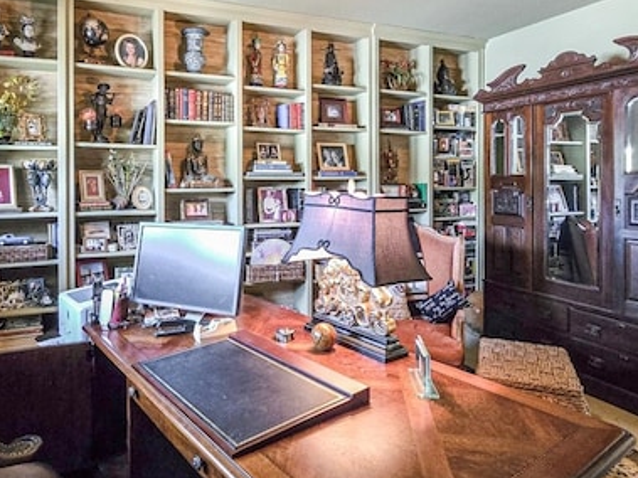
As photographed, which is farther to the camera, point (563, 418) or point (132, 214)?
point (132, 214)

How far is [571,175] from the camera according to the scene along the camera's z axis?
3.32 metres

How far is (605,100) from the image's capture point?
308 centimetres

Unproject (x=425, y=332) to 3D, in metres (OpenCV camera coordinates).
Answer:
(0.51, 0.46, 2.52)

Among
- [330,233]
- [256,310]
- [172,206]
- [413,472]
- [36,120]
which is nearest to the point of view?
[413,472]

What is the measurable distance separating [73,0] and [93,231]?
1481mm

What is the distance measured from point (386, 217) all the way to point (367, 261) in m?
0.14

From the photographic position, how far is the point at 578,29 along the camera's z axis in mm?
3706

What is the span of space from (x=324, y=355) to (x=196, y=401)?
0.50 meters

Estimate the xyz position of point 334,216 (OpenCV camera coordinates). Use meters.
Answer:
(0.04, -0.07, 1.53)

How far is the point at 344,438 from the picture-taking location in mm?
1086

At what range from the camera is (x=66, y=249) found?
288 cm

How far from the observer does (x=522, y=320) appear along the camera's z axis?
143 inches

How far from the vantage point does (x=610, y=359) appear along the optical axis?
3.17 metres

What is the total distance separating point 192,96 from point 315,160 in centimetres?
109

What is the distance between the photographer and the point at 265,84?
371cm

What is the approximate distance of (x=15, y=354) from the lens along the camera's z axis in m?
1.96

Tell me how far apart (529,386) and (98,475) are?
193 cm

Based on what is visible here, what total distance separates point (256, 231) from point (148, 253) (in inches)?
70.0

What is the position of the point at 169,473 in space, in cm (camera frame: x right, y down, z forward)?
(-58, 90, 185)

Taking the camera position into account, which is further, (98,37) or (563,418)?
(98,37)

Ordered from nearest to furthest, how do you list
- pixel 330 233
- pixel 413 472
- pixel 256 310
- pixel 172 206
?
pixel 413 472
pixel 330 233
pixel 256 310
pixel 172 206

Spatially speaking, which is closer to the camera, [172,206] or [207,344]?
[207,344]
